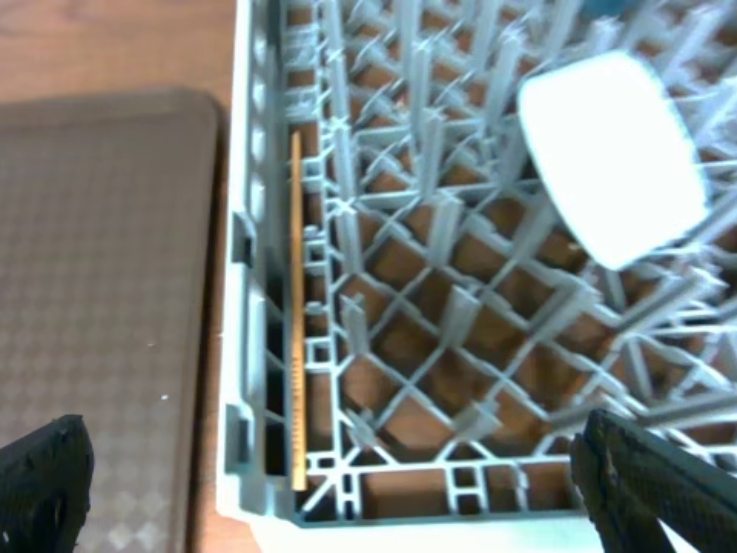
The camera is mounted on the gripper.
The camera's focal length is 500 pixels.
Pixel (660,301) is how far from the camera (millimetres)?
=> Approx. 265 millimetres
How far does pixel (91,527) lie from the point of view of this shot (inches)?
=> Approx. 11.0 inches
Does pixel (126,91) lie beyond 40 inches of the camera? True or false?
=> False
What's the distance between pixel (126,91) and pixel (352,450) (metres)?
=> Approx. 0.335 metres
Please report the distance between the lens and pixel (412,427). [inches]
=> Approx. 11.8 inches
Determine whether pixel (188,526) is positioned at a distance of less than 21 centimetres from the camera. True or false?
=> False
